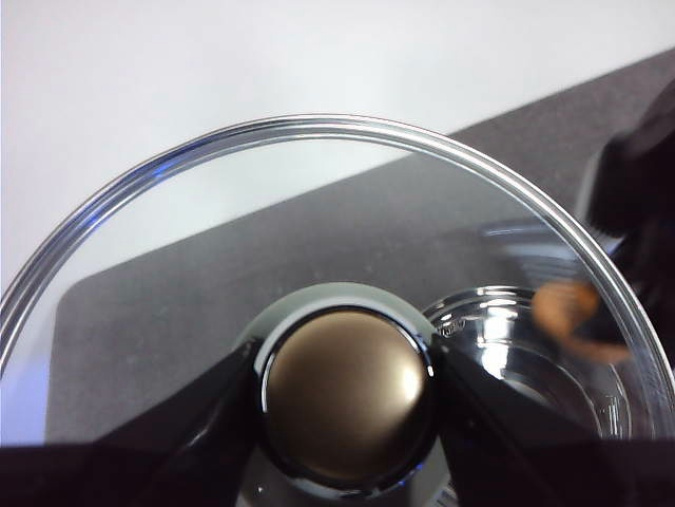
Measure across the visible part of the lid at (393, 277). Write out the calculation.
Real size ≈ 21.0 cm
Edge pixels: (13, 282), (619, 275)
Size in pixels = √((619 - 13)² + (282 - 275)²) = 606 px
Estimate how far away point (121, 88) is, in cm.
66.7
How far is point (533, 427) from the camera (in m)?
0.09
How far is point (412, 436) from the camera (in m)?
0.10
